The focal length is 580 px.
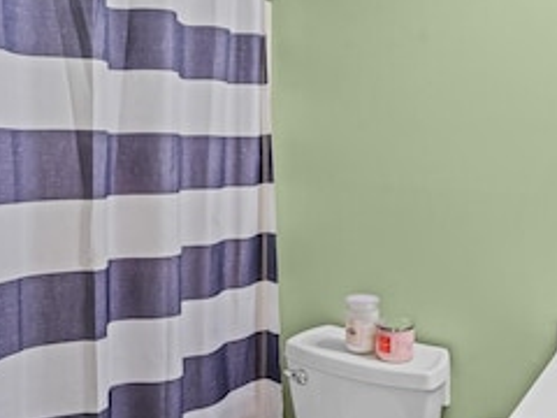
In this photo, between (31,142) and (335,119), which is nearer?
(31,142)

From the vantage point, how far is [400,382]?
4.83 ft

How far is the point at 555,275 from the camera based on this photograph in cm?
136

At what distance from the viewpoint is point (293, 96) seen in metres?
1.82

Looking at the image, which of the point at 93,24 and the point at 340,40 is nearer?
the point at 93,24

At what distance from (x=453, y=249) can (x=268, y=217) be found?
62 centimetres

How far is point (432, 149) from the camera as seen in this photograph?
153 cm

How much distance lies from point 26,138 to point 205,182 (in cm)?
50

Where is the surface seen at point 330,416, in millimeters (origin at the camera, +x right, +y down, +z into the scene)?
(158, 545, 1603)

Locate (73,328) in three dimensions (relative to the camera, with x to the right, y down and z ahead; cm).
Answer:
(-45, 26, 143)

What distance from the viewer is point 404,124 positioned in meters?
1.58

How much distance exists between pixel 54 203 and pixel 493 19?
3.77 feet

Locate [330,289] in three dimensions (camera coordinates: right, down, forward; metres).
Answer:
(0.18, 0.24, 1.79)

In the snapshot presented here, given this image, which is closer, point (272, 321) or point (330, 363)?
point (330, 363)

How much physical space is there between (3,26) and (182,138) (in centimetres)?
52

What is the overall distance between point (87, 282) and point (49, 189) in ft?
0.74

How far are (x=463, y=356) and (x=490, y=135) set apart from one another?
0.59 m

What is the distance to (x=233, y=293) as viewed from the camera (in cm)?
182

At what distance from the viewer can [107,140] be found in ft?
4.67

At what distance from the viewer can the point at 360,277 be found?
1.72 m

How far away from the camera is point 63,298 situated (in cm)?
141

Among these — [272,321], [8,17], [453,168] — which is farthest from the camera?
[272,321]

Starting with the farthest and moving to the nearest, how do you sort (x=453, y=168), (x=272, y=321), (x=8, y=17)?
(x=272, y=321)
(x=453, y=168)
(x=8, y=17)
